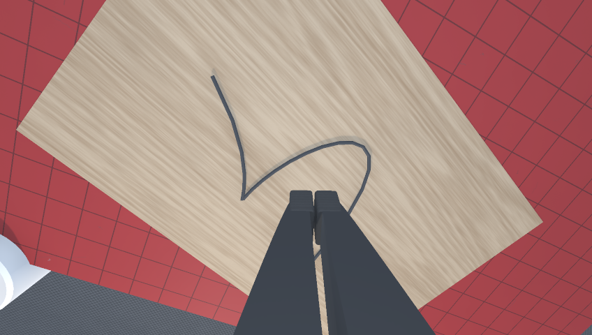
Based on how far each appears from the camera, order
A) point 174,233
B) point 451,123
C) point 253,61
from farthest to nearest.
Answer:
point 174,233
point 451,123
point 253,61

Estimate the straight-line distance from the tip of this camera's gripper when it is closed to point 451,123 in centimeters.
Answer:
17.4

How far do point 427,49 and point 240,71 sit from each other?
15.2cm

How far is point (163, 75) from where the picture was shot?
0.630 ft

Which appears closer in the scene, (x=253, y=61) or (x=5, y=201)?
(x=253, y=61)

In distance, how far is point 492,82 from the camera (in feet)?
0.671

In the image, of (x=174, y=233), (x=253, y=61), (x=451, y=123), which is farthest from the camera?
(x=174, y=233)

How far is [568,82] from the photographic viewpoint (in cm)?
20.7

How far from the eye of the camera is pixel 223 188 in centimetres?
22.4

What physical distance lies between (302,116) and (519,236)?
262 millimetres

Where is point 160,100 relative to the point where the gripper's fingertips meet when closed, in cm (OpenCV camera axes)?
(-11.9, -7.3, 8.6)

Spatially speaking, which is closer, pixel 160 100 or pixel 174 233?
pixel 160 100

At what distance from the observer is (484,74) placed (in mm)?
202

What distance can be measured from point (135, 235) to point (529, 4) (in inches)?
15.44

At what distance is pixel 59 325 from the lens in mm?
1090

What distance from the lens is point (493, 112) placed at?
212 millimetres

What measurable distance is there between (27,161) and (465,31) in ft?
1.252

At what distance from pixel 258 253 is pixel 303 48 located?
0.643 feet

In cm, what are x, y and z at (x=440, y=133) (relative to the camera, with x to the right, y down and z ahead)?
(12.9, -3.0, 21.6)

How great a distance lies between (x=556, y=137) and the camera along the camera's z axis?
0.729ft

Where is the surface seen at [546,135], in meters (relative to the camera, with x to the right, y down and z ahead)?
(0.229, -0.029, 0.221)

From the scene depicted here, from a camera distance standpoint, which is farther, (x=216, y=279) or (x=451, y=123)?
(x=216, y=279)

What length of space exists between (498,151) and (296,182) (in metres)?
0.190

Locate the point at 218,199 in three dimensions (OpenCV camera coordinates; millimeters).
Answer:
(-73, 31, 227)

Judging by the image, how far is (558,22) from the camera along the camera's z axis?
0.630 feet

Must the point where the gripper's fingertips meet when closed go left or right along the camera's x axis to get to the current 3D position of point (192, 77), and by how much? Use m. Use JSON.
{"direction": "left", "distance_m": 0.091}

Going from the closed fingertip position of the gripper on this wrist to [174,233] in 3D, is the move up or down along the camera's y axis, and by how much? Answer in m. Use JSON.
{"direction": "down", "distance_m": 0.046}
